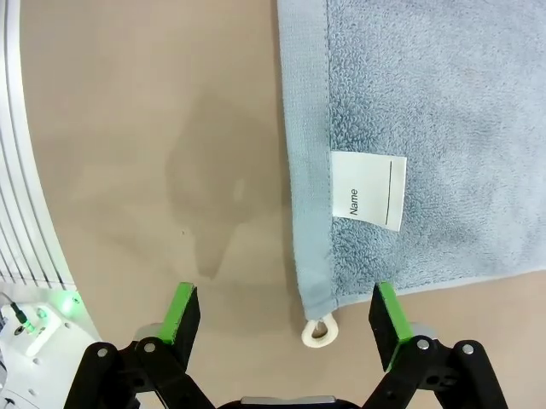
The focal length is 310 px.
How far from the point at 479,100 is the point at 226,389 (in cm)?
24.2

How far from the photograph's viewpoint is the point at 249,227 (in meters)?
0.145

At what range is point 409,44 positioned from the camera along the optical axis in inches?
4.25

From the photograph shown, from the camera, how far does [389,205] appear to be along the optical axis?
13.2cm

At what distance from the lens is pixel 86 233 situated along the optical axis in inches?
5.82

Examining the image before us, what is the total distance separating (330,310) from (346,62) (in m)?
0.126

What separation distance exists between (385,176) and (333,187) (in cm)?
2.3

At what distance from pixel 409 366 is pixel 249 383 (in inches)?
5.90

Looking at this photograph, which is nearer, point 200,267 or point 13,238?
point 200,267

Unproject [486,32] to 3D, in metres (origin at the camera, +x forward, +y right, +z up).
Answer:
(0.101, 0.098, 0.082)

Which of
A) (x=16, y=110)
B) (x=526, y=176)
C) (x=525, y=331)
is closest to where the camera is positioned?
(x=526, y=176)

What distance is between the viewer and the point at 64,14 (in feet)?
0.328

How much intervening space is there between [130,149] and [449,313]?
0.204 m

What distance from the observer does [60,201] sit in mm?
140

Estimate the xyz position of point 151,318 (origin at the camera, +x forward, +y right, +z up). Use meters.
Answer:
(0.172, -0.075, -0.066)

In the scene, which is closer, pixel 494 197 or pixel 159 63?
pixel 159 63

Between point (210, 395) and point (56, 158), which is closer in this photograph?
point (56, 158)

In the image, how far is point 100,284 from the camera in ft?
0.533

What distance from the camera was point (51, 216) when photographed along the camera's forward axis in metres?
0.144

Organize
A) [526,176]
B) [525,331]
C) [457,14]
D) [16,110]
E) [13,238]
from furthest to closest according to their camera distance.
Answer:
[13,238]
[16,110]
[525,331]
[526,176]
[457,14]

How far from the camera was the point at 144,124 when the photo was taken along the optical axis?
0.409ft

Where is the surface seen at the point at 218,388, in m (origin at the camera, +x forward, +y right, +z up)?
(0.201, -0.041, -0.131)

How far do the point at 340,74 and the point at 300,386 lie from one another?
0.654ft
